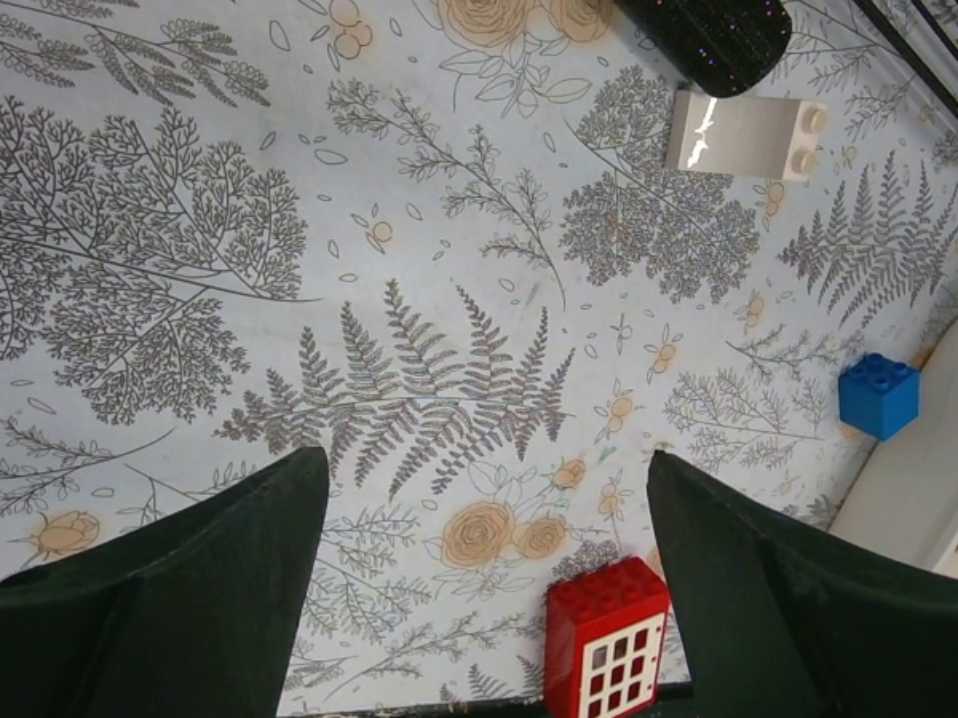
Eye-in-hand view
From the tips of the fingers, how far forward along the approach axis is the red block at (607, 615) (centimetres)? 4.1 cm.
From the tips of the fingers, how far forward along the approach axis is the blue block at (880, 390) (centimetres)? 15.9 cm.
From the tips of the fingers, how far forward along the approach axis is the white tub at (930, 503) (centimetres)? 11.6 cm.
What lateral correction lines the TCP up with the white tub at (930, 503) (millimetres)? 278 mm right.
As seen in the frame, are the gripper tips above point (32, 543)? Yes.
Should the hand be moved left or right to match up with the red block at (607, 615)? Right.
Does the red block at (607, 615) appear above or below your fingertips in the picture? Below.
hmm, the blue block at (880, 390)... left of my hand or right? Right.
